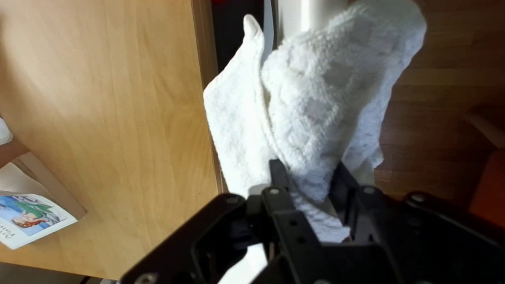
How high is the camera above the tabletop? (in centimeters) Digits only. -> 30.6
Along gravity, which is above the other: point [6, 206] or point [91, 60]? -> point [6, 206]
